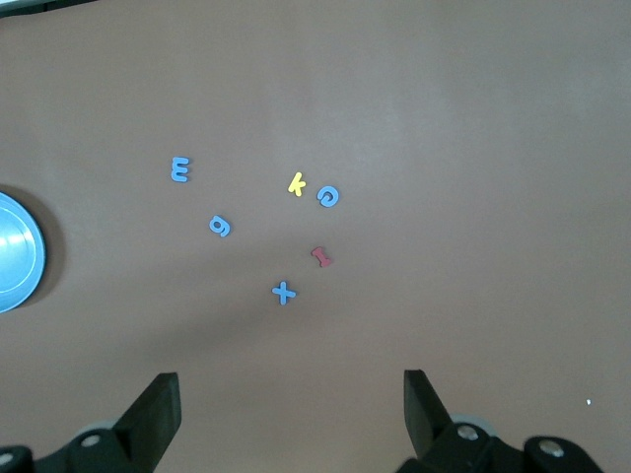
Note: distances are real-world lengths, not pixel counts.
[INFO] Distance (the spot at (344,158), the spot at (491,384)): 45.8 cm
[INFO] the spot at (292,190) camera depth: 59.4 cm
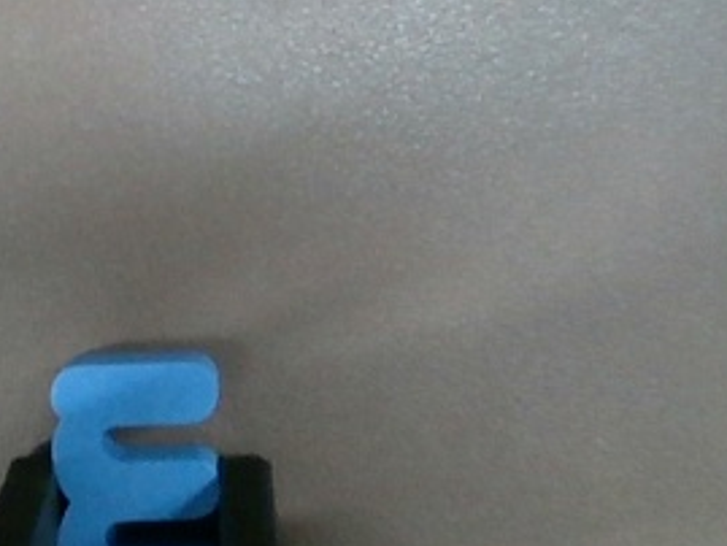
[INFO] Distance (the spot at (531,458), the spot at (674,41)): 6.5 cm
[INFO] the spot at (109,182) camera depth: 15.2 cm
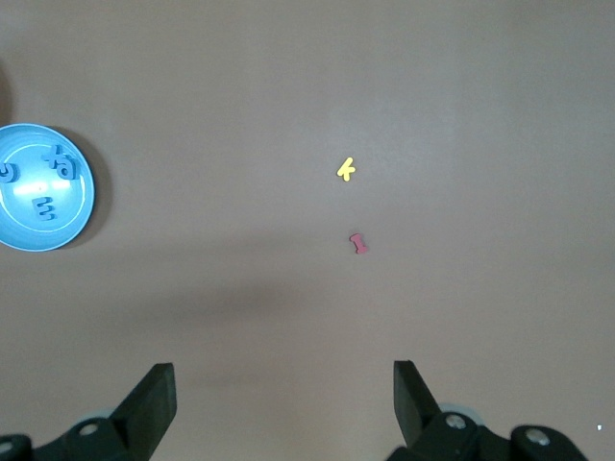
[INFO] Distance (the spot at (462,346), the spot at (183,303)): 47.6 cm
[INFO] the spot at (40,422) camera depth: 64.4 cm
